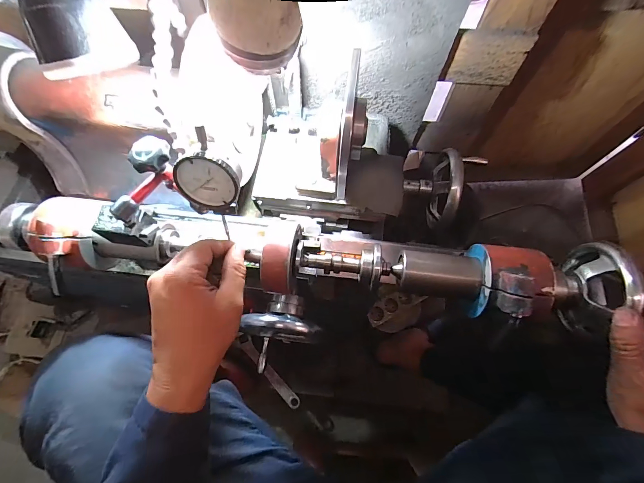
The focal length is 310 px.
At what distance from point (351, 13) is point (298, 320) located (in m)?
0.517

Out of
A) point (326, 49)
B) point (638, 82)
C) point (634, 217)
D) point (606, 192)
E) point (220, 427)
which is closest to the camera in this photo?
point (220, 427)

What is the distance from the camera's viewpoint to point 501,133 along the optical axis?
1.000 metres

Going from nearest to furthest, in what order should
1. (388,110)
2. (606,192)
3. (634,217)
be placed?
(388,110)
(634,217)
(606,192)

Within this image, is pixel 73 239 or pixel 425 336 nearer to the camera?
pixel 73 239

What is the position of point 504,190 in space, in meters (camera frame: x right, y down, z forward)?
(0.713, -0.197, 1.222)

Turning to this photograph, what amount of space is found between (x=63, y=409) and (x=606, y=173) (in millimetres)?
1521

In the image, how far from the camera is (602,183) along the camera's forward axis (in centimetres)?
110.0

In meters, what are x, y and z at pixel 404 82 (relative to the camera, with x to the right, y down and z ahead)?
(0.169, -0.324, 0.639)

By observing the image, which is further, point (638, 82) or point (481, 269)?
point (638, 82)

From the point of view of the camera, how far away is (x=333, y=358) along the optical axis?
33.08 inches

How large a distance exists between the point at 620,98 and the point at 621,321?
917 millimetres

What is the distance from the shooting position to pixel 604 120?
0.942 m

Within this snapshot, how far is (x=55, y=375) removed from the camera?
338 mm

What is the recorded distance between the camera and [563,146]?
105.3 cm

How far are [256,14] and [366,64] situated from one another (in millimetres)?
436

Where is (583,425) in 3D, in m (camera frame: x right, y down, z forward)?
(0.288, 0.203, 0.344)

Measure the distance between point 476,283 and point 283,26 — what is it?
29.4 cm

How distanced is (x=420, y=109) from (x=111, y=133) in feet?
1.932

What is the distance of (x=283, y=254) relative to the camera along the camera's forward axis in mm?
321

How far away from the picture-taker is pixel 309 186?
1.549 feet

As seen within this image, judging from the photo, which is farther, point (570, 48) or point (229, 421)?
point (570, 48)

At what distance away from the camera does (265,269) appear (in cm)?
32.1
